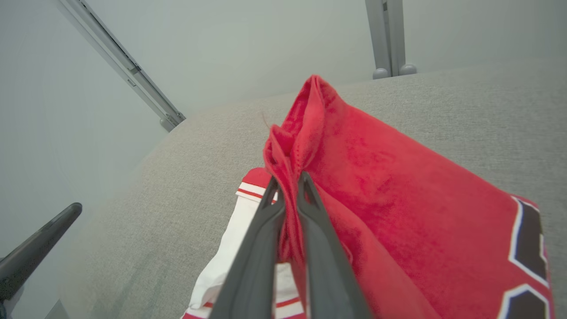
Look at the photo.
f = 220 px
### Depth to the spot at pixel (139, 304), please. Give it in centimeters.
Around 25.0 cm.

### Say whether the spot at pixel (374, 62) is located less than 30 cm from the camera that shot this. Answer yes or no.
No.

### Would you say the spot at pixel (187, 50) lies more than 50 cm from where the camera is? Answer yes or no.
Yes.

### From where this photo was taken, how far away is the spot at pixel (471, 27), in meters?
Around 0.461 m.

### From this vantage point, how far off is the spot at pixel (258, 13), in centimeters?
Around 62.3 cm.

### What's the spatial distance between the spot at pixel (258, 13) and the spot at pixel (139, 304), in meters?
Around 0.705 m.

